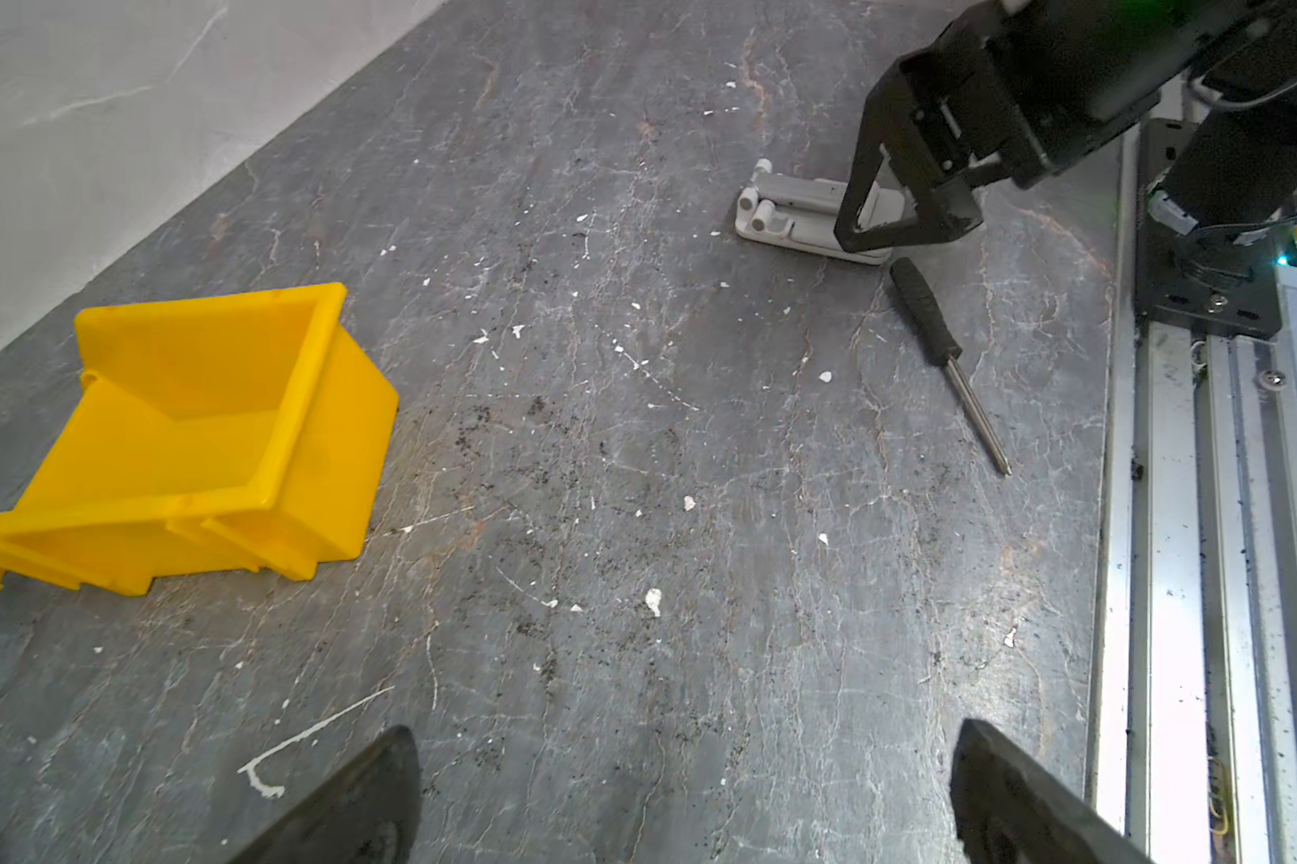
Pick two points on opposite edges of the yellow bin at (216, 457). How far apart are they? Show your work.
Physical span ~ 13.2 cm
Edges: (149, 303), (174, 573)
Span in the image = sqrt((174 - 149)**2 + (573 - 303)**2) = 271 px
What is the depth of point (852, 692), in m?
0.24
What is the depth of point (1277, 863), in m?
0.20
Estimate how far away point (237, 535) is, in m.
0.23
